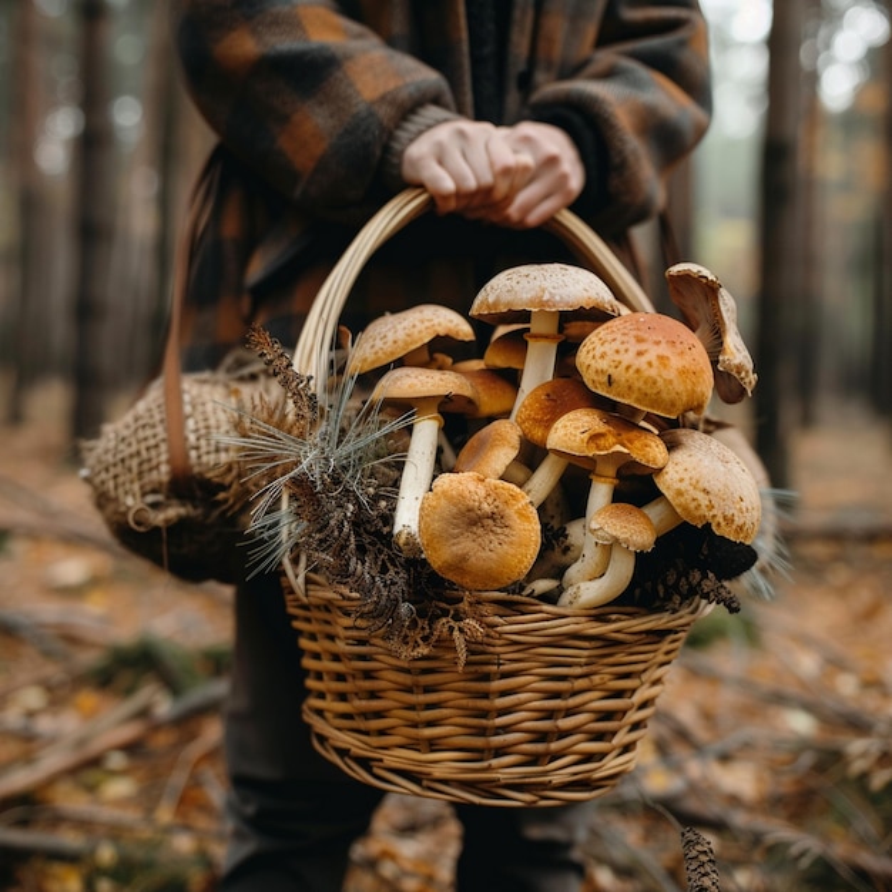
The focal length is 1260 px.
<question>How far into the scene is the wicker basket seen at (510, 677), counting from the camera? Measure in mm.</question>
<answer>Seen from the camera, the wicker basket seen at (510, 677) lies at a depth of 1012 mm.</answer>
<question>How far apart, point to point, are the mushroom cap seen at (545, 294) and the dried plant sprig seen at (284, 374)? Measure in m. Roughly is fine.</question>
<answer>The direct distance between the mushroom cap seen at (545, 294) and the dried plant sprig seen at (284, 374) works out to 0.22 m.</answer>
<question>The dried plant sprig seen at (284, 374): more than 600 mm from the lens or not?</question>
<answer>yes</answer>
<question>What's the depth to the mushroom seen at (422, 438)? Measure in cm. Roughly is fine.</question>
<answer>Seen from the camera, the mushroom seen at (422, 438) lies at a depth of 109 cm.</answer>
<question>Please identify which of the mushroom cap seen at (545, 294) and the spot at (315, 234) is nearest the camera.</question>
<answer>Looking at the mushroom cap seen at (545, 294) and the spot at (315, 234), the camera sits closer to the mushroom cap seen at (545, 294).</answer>
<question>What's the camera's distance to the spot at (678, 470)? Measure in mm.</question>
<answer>Relative to the camera, the spot at (678, 470) sits at a depth of 1003 mm.</answer>
